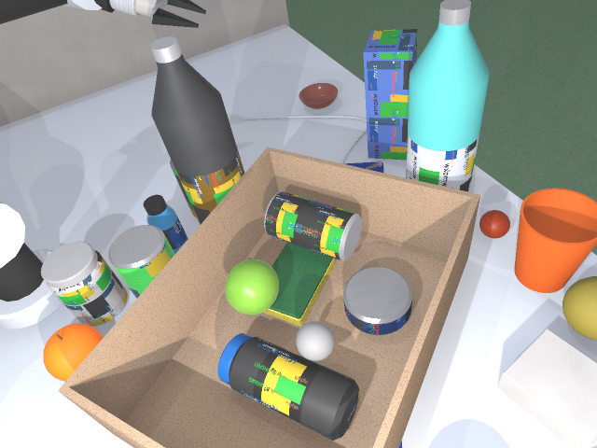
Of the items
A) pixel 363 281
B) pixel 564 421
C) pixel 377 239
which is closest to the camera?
pixel 564 421

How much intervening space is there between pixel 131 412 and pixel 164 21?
0.579 m

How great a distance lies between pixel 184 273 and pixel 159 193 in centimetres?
30.9

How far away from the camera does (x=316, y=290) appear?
0.600m

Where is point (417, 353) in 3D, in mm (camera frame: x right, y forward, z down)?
(109, 415, 118)

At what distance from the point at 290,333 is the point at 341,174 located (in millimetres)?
222

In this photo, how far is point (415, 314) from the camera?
1.881ft

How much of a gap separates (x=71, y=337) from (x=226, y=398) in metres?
0.204

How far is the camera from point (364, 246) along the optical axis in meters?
0.660

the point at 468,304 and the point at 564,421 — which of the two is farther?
the point at 468,304

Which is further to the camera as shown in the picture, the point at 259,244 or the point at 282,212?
the point at 259,244

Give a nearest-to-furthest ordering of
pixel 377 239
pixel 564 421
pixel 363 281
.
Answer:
pixel 564 421, pixel 363 281, pixel 377 239

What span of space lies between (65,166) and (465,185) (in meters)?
0.769

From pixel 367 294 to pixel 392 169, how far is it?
11.32 inches

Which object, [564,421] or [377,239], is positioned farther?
[377,239]

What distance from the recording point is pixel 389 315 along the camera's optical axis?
0.537 meters

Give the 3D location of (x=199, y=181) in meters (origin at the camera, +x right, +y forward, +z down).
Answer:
(-0.129, 0.590, -0.055)

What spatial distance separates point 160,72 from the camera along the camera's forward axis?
51.2cm

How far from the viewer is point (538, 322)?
54.8 cm

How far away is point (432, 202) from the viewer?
1.876 feet

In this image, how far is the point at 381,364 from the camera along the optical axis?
1.754 feet

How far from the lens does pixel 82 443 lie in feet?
1.733

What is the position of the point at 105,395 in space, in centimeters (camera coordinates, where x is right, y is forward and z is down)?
(-20.9, 49.2, 18.5)
